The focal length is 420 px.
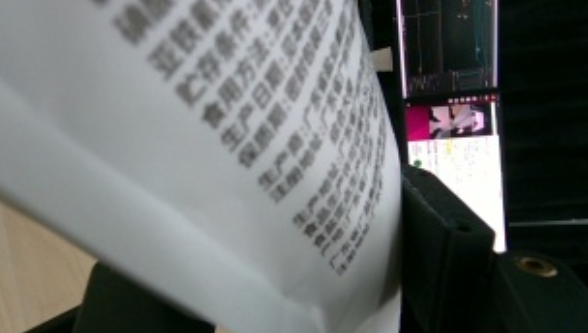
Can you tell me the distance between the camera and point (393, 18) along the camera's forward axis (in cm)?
370.6

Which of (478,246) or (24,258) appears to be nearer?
(478,246)

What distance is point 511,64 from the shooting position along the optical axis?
3.59 m

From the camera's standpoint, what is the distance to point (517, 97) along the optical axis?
362.0 centimetres

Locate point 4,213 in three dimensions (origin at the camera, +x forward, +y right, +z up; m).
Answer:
(0.190, -0.137, -0.023)

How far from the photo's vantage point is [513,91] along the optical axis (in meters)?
3.62

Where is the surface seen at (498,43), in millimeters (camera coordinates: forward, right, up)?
(3585, 1691, 1021)

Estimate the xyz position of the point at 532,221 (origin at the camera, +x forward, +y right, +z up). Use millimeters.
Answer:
(3747, 2065, -479)

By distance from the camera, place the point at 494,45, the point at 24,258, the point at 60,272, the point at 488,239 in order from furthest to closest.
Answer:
the point at 494,45
the point at 60,272
the point at 24,258
the point at 488,239

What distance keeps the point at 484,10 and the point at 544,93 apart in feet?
2.78

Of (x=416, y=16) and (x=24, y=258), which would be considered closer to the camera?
(x=24, y=258)

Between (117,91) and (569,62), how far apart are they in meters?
4.21

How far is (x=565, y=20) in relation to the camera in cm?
347.2

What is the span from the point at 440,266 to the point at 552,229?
167.27 inches

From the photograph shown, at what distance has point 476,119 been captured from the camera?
12.174 feet

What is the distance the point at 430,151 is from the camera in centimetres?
377.9

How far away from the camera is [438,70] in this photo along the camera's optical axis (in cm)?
371.1

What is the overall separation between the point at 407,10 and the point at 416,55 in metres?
0.39

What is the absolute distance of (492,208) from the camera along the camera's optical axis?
3754mm

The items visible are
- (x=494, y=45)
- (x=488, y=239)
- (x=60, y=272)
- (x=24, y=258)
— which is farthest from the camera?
(x=494, y=45)

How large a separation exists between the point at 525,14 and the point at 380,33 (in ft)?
3.78

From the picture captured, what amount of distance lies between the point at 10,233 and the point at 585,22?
4.22 m
